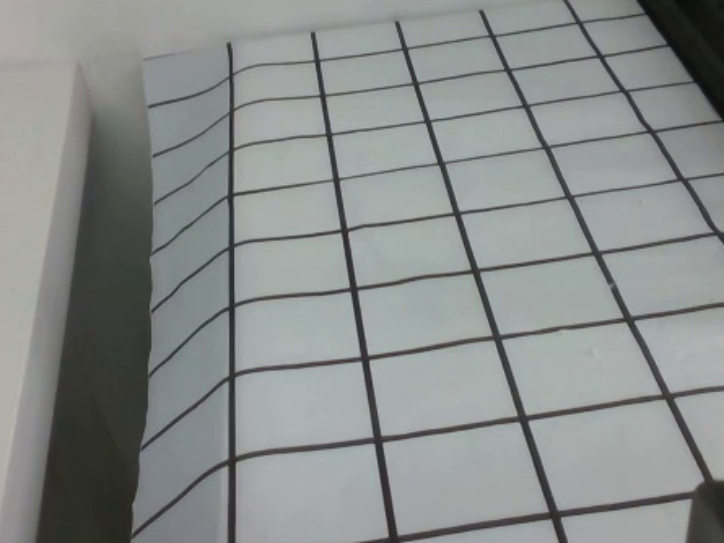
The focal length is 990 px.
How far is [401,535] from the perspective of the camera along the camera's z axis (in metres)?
0.387

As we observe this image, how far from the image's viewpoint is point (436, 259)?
0.523m

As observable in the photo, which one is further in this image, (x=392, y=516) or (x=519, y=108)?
(x=519, y=108)

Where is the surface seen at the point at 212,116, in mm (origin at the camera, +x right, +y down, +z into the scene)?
(-98, -102, 659)

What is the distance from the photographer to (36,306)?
0.514 meters

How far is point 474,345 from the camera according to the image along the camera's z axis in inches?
18.44

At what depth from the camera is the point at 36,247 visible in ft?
1.813

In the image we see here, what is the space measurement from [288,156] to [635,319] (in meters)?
0.243

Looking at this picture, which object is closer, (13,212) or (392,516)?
(392,516)

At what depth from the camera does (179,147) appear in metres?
0.632

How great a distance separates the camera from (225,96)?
0.679m

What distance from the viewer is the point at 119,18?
2.324 ft

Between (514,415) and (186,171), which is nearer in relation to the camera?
(514,415)

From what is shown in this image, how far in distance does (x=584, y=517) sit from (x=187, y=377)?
0.638 feet

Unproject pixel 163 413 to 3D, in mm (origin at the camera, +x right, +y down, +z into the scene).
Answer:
(-90, 65, 453)

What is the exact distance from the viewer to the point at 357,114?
0.647 metres

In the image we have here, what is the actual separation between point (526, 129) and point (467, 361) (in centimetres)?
21.1

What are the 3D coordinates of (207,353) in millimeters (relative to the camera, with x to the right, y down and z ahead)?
(-75, 40, 480)

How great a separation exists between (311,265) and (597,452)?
187 millimetres

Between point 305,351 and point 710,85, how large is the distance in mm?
329

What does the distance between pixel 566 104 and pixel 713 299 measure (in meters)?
0.201
